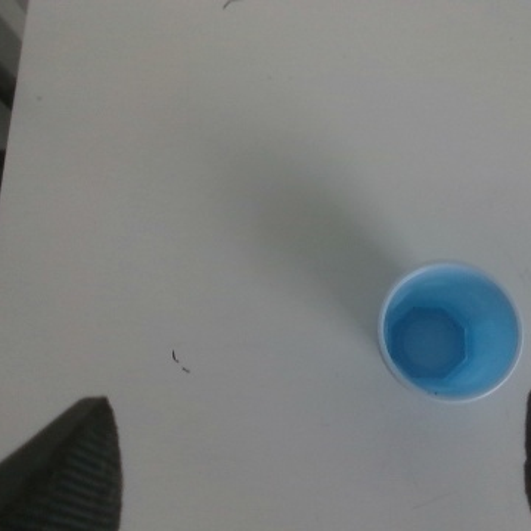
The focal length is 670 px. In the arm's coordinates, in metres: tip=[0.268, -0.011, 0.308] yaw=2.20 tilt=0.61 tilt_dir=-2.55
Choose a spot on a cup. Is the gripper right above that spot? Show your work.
Cup: at (449, 322)
Spot straight below the gripper: (311, 437)
Gap right in the picture ≈ 0.086 m
Gap up in the picture ≈ 0.065 m
Picture right, in the arm's axes = (cos(yaw), sin(yaw)) = (cos(2.20), sin(2.20)) = (-0.589, 0.808)
Picture up, in the arm's axes = (-sin(yaw), cos(yaw)) = (-0.808, -0.589)
Move = gap right · picture right + gap up · picture up = 0.086 · (-0.589, 0.808) + 0.065 · (-0.808, -0.589) = (-0.103, 0.031) m
Target = tip + move = (0.268, -0.011) + (-0.103, 0.031) = (0.165, 0.020) m
Length of the move = √((-0.103)² + 0.031²) = 0.108 m
Lined up (within 0.02 m)? 0.108 ≥ 0.02, so no
